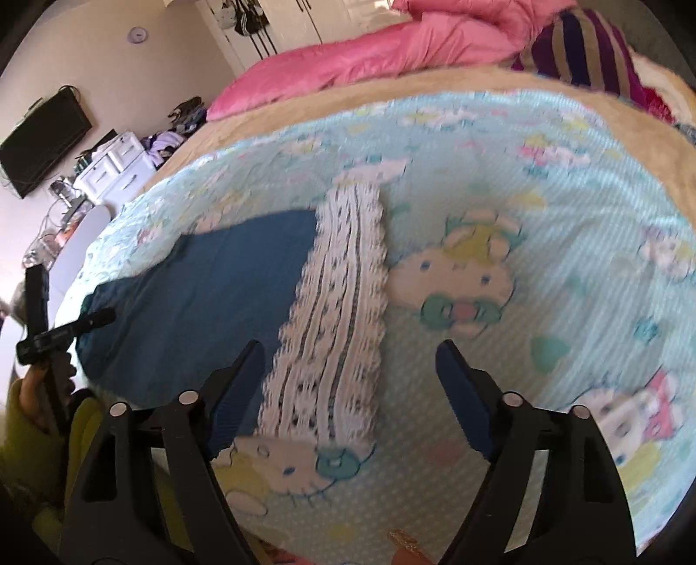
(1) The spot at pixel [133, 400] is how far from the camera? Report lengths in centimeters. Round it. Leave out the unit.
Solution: 19
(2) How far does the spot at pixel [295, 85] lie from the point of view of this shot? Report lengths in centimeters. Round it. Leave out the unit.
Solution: 76
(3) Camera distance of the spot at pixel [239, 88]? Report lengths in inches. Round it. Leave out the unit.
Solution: 38
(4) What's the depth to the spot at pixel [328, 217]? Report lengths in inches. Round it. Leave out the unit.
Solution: 10
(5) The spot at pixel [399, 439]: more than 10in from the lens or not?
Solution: no
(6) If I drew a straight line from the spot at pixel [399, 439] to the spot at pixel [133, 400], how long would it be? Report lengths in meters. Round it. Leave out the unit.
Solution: 0.27
